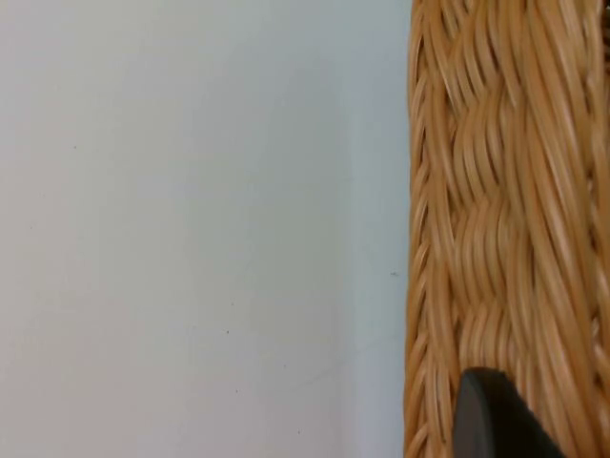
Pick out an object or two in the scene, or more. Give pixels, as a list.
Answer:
- basket (505,191)

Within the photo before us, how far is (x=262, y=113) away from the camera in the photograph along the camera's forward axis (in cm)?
36.0

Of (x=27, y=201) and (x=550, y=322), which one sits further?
(x=27, y=201)

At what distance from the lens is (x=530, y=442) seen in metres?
0.083

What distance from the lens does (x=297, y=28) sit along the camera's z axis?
393 millimetres

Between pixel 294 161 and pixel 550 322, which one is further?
pixel 294 161

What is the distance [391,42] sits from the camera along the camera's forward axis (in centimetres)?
43.8

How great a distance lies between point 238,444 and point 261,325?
6.2cm

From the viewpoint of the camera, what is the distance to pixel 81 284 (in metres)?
0.280

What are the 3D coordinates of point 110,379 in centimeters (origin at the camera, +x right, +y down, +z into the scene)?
(-9.3, 6.5, 27.6)

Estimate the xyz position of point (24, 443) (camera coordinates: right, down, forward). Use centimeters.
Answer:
(-12.1, 8.7, 25.2)

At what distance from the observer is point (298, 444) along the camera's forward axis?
0.318 meters

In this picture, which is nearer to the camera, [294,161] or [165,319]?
[165,319]

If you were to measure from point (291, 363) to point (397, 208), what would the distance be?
0.445ft

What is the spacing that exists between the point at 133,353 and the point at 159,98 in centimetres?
14.0

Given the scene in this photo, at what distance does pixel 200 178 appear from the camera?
32.6 centimetres

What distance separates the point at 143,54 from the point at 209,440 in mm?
210

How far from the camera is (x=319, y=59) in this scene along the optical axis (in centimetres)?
39.6
